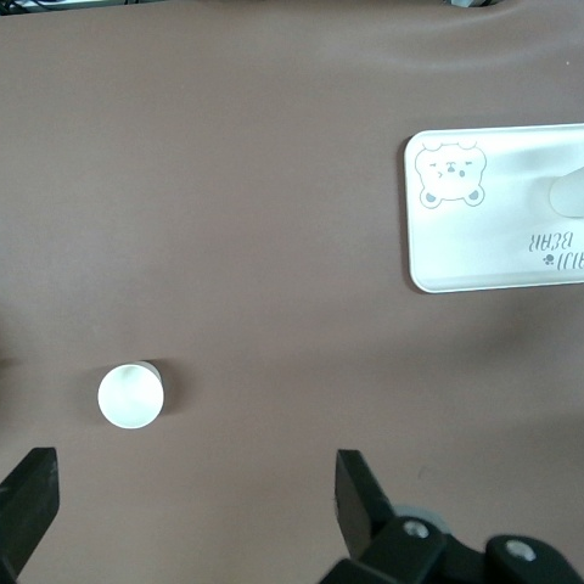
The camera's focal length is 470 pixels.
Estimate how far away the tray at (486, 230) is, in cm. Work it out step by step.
Physical size ≈ 22.1 cm
Edges: (507, 128), (514, 286)
Size in pixels = √((514 − 507)² + (286 − 128)²) = 158 px
Depth = focal length × physical size / size in pixels = 470 × 22.1 / 158 = 65.7 cm
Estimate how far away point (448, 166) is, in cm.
64.9
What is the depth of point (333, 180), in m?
0.644
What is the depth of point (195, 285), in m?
0.639
